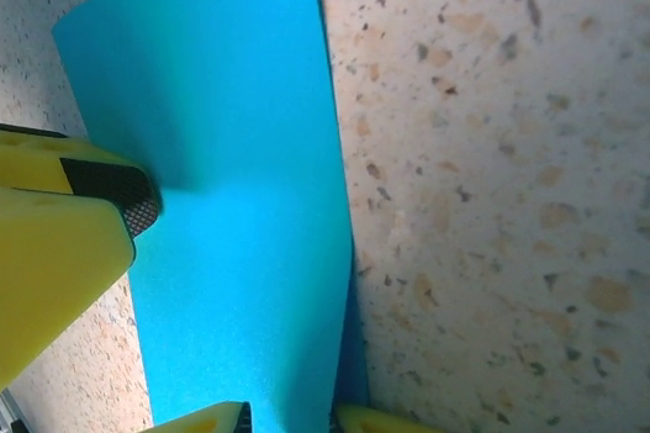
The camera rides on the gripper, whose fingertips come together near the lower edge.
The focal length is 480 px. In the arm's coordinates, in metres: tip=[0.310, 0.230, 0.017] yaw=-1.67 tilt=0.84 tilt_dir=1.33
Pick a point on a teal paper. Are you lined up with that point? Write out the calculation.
Teal paper: pixel (196, 58)
Where the gripper would land if it went straight down: (317, 405)
Gap right in the image ~ -0.034 m
Gap up in the image ~ 0.067 m
Image right, in the arm's axes = (cos(yaw), sin(yaw)) = (cos(-1.67), sin(-1.67)) = (-0.099, -0.995)
Image up, in the arm's axes = (-sin(yaw), cos(yaw)) = (0.995, -0.099)
Move = gap right * image right + gap up * image up = -0.034 * (-0.099, -0.995) + 0.067 * (0.995, -0.099) = (0.070, 0.027) m
Goal = tip + move = (0.310, 0.230) + (0.070, 0.027) = (0.380, 0.257) m
Length of the move = sqrt(0.070**2 + 0.027**2) = 0.075 m
Lined up (within 0.02 m)? 0.075 >= 0.02, so no
